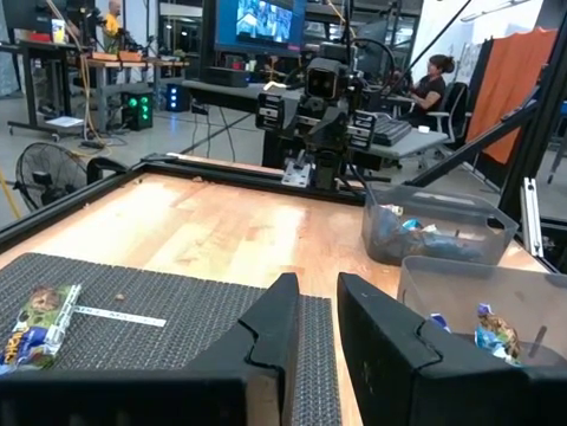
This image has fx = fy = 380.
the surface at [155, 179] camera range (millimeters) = 737
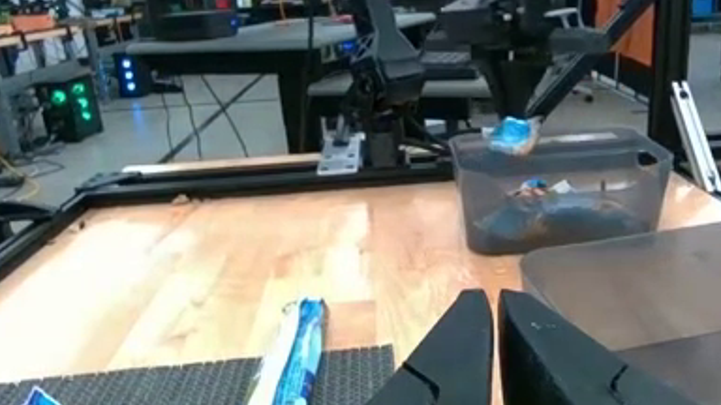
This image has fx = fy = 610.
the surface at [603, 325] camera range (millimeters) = 384
